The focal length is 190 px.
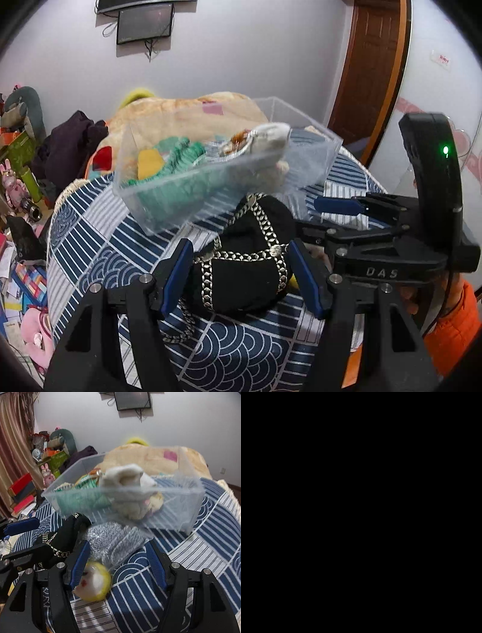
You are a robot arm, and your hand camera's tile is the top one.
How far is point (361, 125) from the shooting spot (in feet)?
5.393

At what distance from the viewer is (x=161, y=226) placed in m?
0.179

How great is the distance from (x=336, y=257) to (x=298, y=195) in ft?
0.478

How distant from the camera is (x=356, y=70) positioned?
4.689 ft

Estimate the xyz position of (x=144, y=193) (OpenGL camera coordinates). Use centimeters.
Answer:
(-8.0, 0.1, -13.9)

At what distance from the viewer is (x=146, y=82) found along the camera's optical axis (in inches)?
41.95

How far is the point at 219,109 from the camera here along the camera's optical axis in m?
0.274

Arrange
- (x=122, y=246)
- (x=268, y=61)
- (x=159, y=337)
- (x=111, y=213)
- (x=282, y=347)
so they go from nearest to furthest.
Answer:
1. (x=159, y=337)
2. (x=282, y=347)
3. (x=122, y=246)
4. (x=111, y=213)
5. (x=268, y=61)

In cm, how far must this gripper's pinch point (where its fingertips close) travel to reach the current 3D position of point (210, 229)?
7.2

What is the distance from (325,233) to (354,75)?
230.2cm

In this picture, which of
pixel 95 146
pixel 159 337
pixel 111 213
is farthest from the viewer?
pixel 95 146

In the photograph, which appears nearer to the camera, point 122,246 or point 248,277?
point 248,277

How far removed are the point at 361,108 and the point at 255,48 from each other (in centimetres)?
129.4

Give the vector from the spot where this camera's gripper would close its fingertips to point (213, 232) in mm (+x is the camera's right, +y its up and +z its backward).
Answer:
(-29, -4, -62)

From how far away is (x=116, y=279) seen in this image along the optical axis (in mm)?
143

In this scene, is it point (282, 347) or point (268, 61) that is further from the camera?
point (268, 61)

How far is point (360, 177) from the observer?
25.6 cm

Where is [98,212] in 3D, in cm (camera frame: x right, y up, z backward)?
(-19.1, -2.3, -19.4)

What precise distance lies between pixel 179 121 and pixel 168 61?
49.14 inches

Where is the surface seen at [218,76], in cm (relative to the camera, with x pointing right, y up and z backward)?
(-18.6, 97.3, -128.6)

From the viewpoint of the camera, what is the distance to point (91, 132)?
17.68 inches

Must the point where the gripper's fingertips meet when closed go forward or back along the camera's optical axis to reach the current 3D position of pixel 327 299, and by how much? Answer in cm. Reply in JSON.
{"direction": "back", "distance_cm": 6.7}

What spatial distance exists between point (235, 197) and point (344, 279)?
144 millimetres

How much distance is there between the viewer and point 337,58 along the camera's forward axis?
1.539 m

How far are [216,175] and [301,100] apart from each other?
2056 millimetres

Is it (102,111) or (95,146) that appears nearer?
(95,146)

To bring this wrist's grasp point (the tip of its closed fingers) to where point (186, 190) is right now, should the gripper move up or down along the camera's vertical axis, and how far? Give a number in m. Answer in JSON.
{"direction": "up", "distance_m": 0.038}
